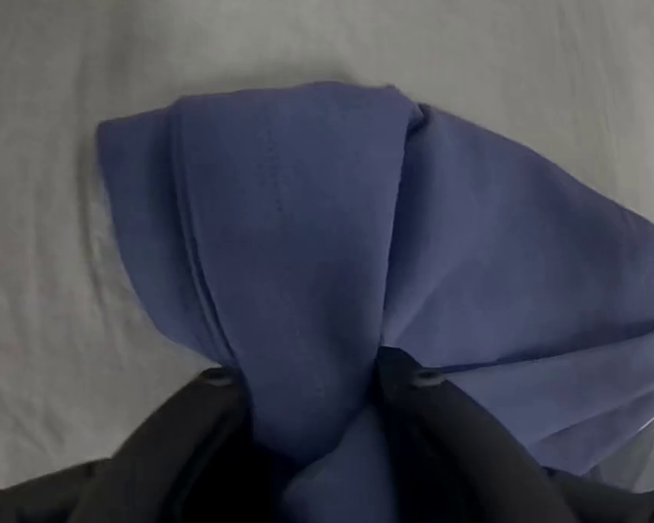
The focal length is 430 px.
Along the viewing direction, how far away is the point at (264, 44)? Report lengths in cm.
Around 12 centimetres.
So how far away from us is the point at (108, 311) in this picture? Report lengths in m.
Roughly 0.10 metres from the viewpoint.
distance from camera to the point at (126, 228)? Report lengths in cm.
That's 9 centimetres.
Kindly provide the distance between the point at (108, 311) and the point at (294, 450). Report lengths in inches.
~2 inches
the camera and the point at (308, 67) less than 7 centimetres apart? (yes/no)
No
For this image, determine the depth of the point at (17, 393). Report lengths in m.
Estimated at 0.08 metres.
